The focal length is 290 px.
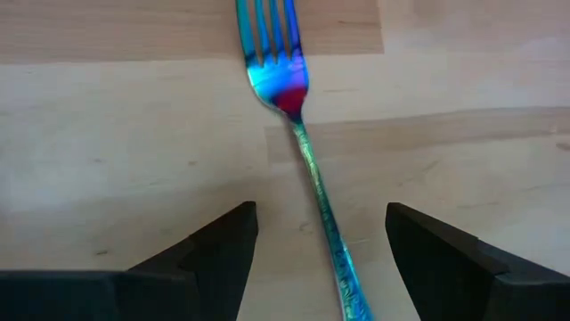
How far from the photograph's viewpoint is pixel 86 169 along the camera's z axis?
0.349 ft

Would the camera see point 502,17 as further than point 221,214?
Yes

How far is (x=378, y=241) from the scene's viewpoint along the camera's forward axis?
12.4cm

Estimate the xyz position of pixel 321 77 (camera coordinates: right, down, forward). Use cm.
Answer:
(1.4, -3.8, 12.5)

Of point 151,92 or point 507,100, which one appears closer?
point 151,92

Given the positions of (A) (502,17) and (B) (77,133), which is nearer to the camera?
(B) (77,133)

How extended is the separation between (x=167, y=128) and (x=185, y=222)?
3.7cm

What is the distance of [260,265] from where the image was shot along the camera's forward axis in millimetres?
115

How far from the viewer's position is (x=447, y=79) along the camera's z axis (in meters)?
0.14

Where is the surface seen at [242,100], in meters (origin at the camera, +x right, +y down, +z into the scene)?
(-0.019, -0.026, 0.119)

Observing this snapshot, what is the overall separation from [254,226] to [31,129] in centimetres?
8.9

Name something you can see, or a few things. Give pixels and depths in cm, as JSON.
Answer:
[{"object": "wooden table", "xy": [116, 152], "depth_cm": 10.9}, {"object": "fork", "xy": [290, 78], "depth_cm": 12.0}]

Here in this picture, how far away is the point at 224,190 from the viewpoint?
4.52 inches

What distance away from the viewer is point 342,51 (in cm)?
12.8

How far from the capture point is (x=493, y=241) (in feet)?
0.44

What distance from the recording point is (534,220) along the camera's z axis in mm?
138

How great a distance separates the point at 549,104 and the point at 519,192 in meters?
0.05

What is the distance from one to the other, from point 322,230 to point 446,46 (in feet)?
0.35
